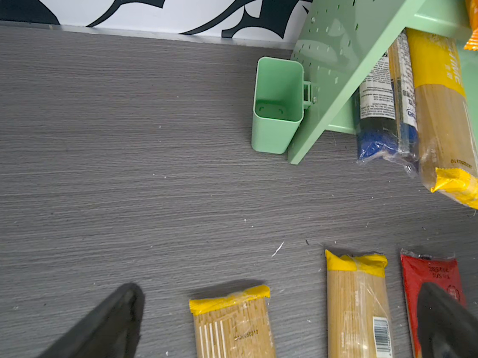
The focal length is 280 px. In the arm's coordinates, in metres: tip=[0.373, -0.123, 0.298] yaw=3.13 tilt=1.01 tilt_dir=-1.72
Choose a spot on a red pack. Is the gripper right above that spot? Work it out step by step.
Red pack: at (422, 270)
Spot straight below the gripper: (222, 311)
Offset right in the image: about 0.276 m
Offset up in the image: about 0.046 m
Image right, in the arm's axes = (cos(yaw), sin(yaw)) = (cos(3.13), sin(3.13)) = (-1.000, 0.012)
Image up, in the arm's axes = (-sin(yaw), cos(yaw)) = (-0.012, -1.000)
Move = offset right * image right + offset up * image up = 0.276 * (-1.000, 0.012) + 0.046 * (-0.012, -1.000) = (-0.277, -0.043) m
Target = tip + move = (0.373, -0.123) + (-0.277, -0.043) = (0.096, -0.166) m
Distance to move = sqrt((-0.277)^2 + (-0.043)^2) = 0.280 m
Lined up (within 0.02 m)? 0.280 >= 0.02, so no
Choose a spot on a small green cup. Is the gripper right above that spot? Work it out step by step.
Small green cup: at (280, 88)
Spot straight below the gripper: (222, 311)
Offset right in the image: about 0.062 m
Offset up in the image: about 0.275 m
Image right, in the arm's axes = (cos(yaw), sin(yaw)) = (cos(3.13), sin(3.13)) = (-1.000, 0.012)
Image up, in the arm's axes = (-sin(yaw), cos(yaw)) = (-0.012, -1.000)
Move = offset right * image right + offset up * image up = 0.062 * (-1.000, 0.012) + 0.275 * (-0.012, -1.000) = (-0.065, -0.274) m
Target = tip + move = (0.373, -0.123) + (-0.065, -0.274) = (0.308, -0.397) m
Distance to move = sqrt((-0.065)^2 + (-0.274)^2) = 0.282 m
Lined up (within 0.02 m)? 0.282 >= 0.02, so no
